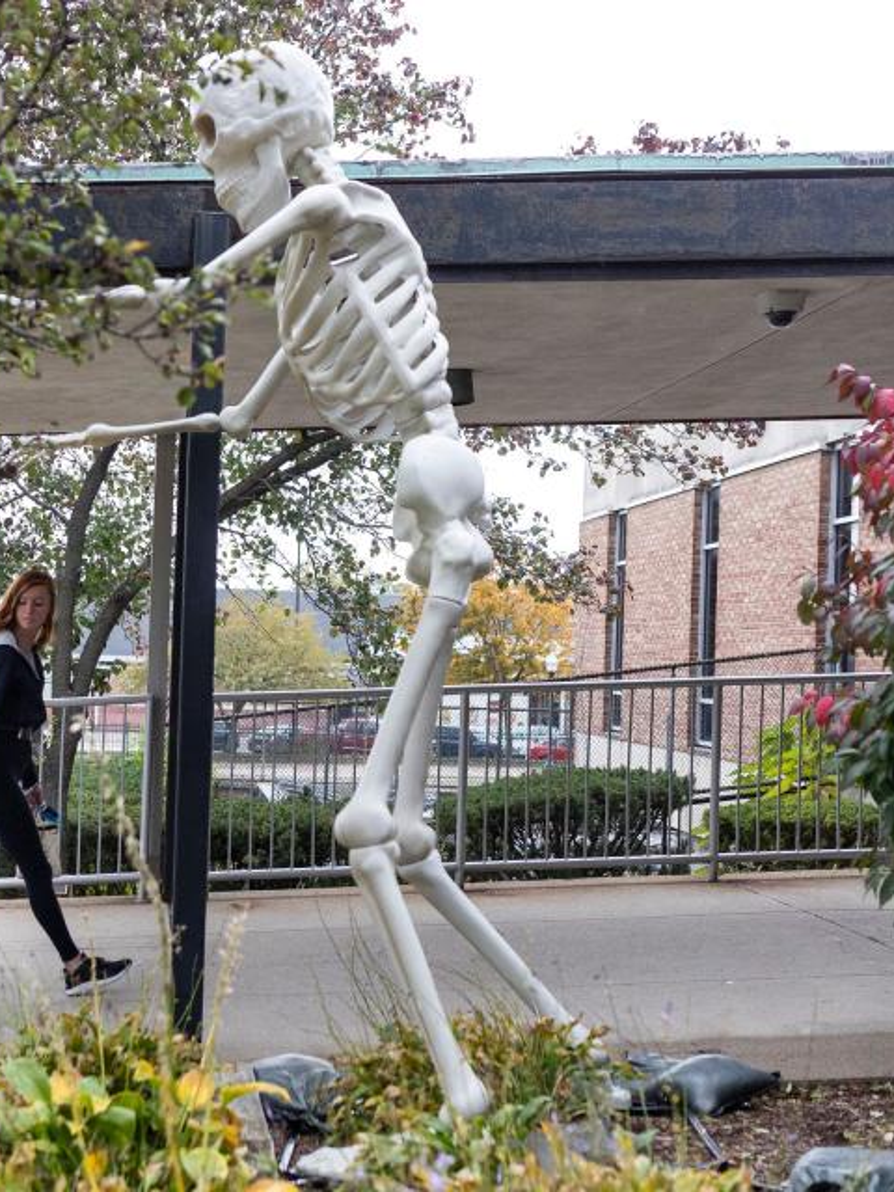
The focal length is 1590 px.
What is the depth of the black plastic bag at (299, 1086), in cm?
462.9
